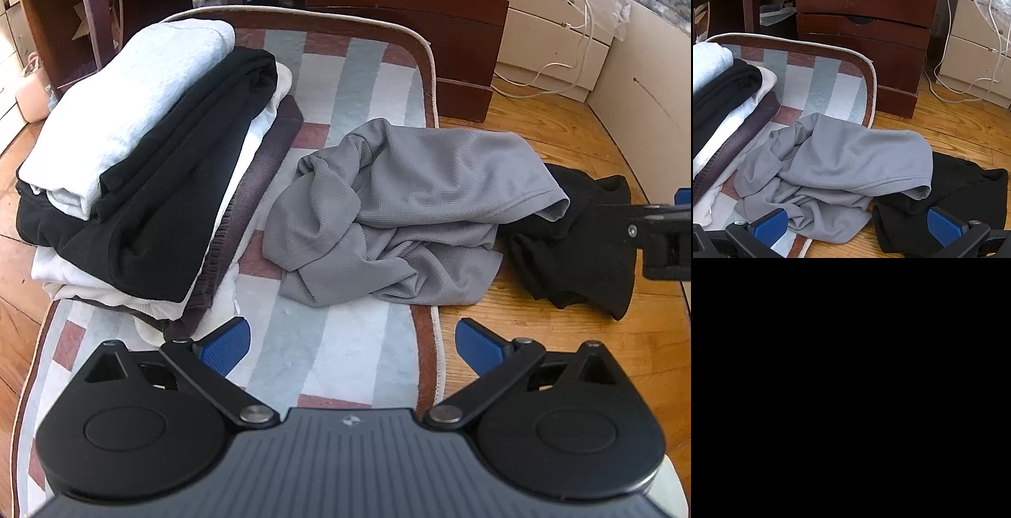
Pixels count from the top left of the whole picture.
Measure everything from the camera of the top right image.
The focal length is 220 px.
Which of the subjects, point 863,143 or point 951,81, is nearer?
point 863,143

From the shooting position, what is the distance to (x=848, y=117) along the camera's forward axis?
552mm

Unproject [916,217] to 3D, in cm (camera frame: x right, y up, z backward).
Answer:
(9.9, -13.2, -30.2)

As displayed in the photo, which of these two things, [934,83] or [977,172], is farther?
[934,83]

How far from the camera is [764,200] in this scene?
34.5cm

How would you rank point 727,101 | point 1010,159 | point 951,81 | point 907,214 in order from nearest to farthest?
point 907,214 < point 727,101 < point 1010,159 < point 951,81

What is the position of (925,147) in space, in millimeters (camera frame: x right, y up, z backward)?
(139, -33, -396)

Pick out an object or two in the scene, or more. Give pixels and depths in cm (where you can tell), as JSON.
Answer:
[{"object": "black garment", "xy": [953, 191], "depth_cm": 33.6}, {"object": "dark dresser", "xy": [866, 30], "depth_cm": 46.9}, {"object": "loose cable", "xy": [959, 92]}, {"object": "white cabinet", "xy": [986, 59], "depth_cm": 59.6}]

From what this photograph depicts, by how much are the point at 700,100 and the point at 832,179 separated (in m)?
0.269

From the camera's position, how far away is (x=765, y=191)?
1.167ft

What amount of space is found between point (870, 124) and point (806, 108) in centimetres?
17.4

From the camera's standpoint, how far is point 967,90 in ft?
2.285

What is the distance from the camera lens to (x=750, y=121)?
0.446 metres

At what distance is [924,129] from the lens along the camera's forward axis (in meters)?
0.551

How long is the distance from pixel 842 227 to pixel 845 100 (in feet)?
1.051

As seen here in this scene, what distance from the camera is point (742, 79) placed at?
1.302ft

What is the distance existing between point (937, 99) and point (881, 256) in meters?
0.520

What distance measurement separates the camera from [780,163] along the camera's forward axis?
0.379 meters
